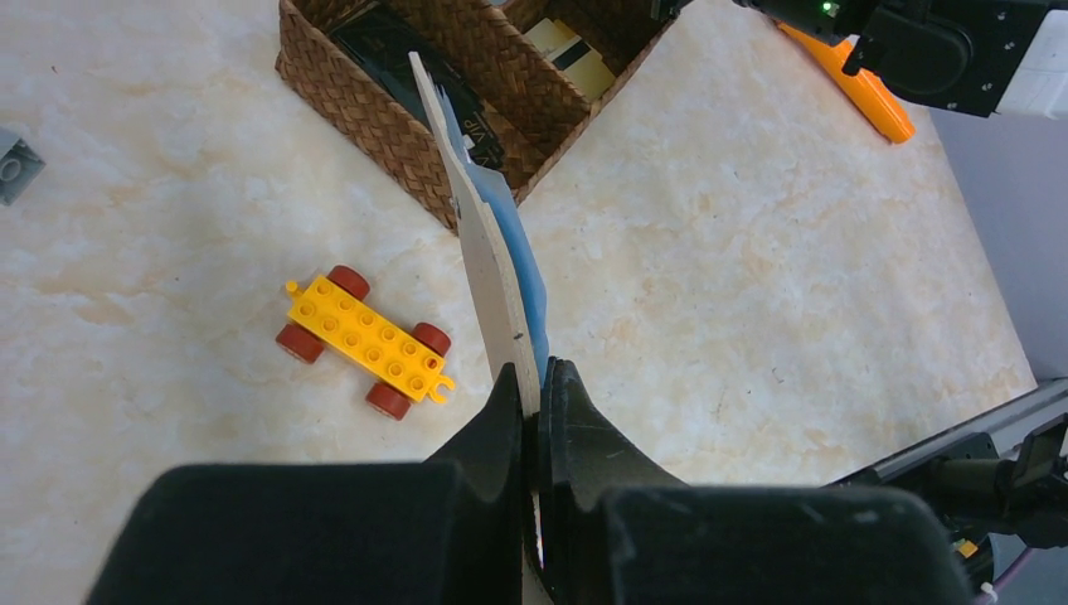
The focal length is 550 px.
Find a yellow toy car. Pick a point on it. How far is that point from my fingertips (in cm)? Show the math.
Where the fingertips would meet: pixel (542, 373), depth ≈ 14.9 cm
Yellow toy car: pixel (331, 318), depth ≈ 32.6 cm
Forward = object depth - fingertip depth = 32.6 - 14.9 = 17.7 cm
Right of the fingertips ≈ -12.7 cm
Down from the fingertips ≈ -1.0 cm
Distance = sqrt(forward^2 + right^2 + down^2) = sqrt(17.7^2 + (-12.7)^2 + (-1.0)^2) = 21.8 cm
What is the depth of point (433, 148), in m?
0.334
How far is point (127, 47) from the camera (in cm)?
34.7
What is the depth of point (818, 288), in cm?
54.4
